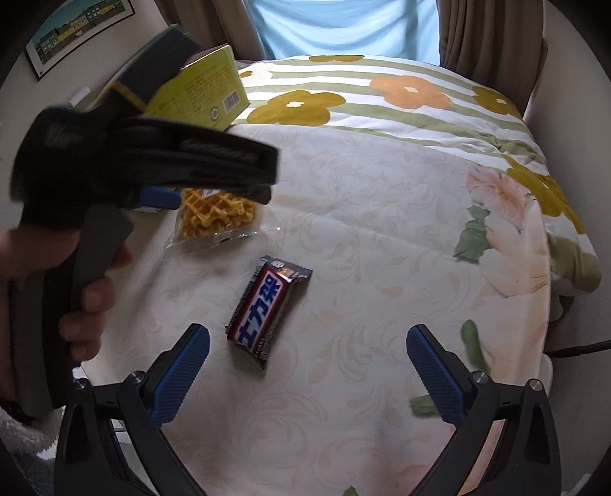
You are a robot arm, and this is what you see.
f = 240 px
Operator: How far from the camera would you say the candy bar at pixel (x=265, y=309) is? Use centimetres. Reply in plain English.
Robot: The depth of the candy bar at pixel (x=265, y=309) is 14.7cm.
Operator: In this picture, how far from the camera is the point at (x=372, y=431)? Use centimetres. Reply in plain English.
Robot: From where the picture was taken, the point at (x=372, y=431) is about 11.7cm away.
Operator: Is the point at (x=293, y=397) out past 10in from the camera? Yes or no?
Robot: no
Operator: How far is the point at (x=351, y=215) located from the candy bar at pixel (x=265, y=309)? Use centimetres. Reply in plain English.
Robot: Measured in 3D, the distance from the point at (x=351, y=215) to the candy bar at pixel (x=265, y=309) is 10.3cm.
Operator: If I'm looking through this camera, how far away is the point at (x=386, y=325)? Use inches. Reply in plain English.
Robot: In camera coordinates, the point at (x=386, y=325) has a depth of 5.8in.
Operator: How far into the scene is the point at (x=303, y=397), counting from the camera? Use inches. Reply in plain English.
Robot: Seen from the camera, the point at (x=303, y=397) lies at a depth of 5.3in.
